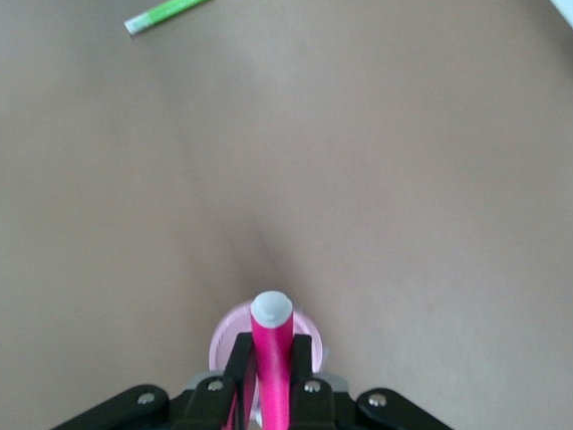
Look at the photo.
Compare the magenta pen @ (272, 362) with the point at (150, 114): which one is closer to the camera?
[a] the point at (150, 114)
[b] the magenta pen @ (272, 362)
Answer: b
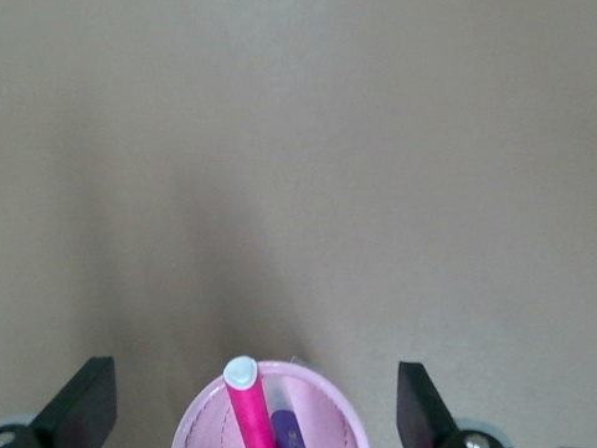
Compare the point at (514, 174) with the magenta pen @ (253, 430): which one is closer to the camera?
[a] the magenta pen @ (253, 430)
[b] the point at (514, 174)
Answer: a
